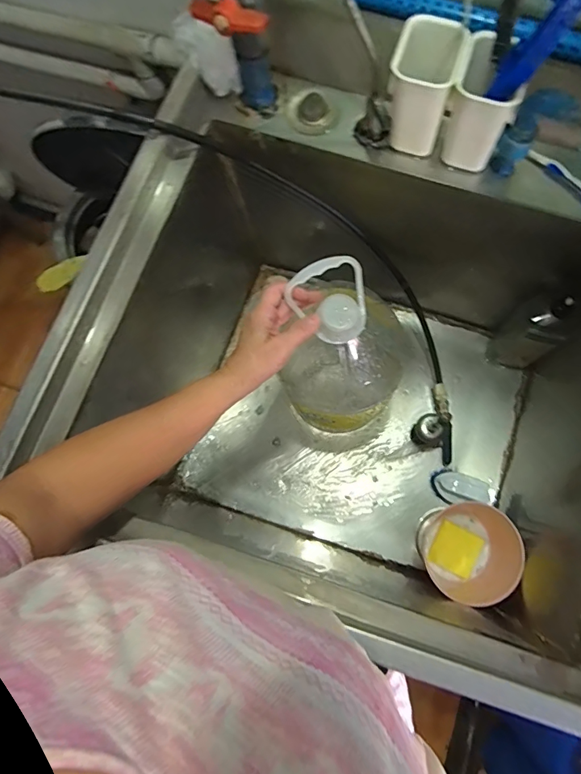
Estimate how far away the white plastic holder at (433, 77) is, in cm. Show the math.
Edge pixels: (441, 18), (396, 151)
Actual size ≈ 16.8 cm
Apparent size = √((441 − 396)² + (151 − 18)²) = 140 px
Focal length ≈ 450 px
Distance from the camera = focal length × actual size / apparent size = 450 × 16.8 / 140 = 54.0 cm
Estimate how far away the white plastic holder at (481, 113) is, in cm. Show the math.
Edge pixels: (494, 32), (447, 166)
Actual size ≈ 16.8 cm
Apparent size = √((494 − 447)² + (166 − 32)²) = 142 px
Distance from the camera = focal length × actual size / apparent size = 450 × 16.8 / 142 = 53.2 cm
